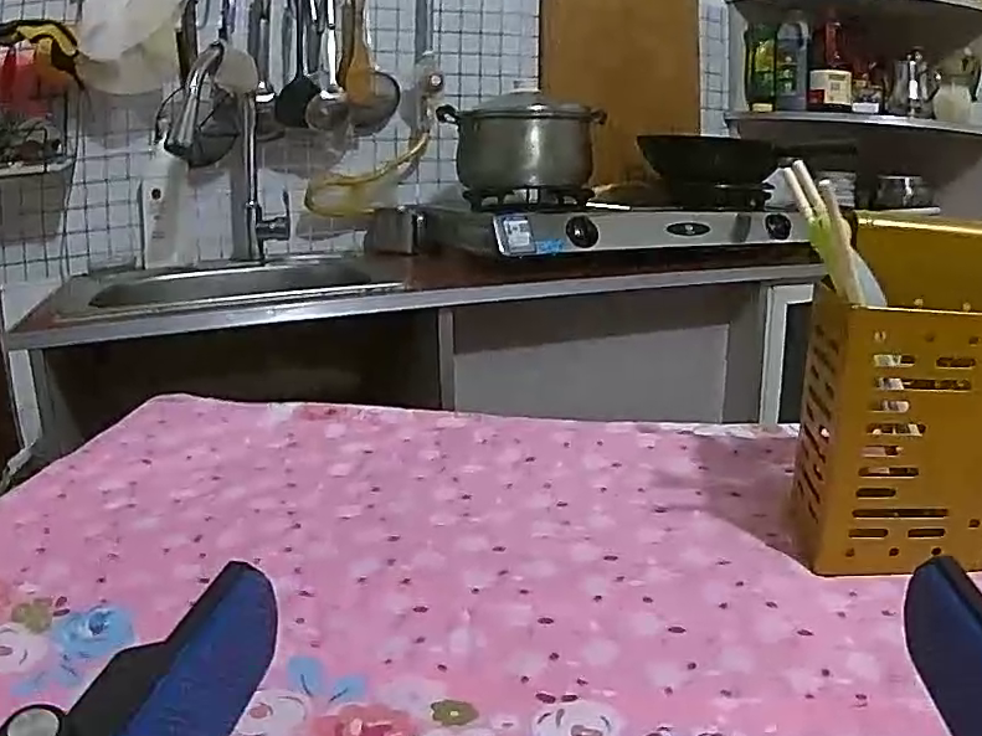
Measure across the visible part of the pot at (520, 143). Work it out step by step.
True size ~ 23.4 cm
Edge pixels: (457, 144), (591, 140)
Size in the image = sqrt((591 - 457)**2 + (144 - 140)**2) = 134 px
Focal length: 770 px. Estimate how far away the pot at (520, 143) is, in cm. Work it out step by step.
Distance from the camera = focal length * true size / size in the image = 770 * 23.4 / 134 = 134.5 cm
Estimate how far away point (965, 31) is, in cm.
170.7
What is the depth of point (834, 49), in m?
1.716
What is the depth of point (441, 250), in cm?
143.9
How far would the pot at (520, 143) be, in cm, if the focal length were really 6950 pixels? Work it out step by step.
Distance from the camera = focal length * true size / size in the image = 6950 * 23.4 / 134 = 1213.7 cm
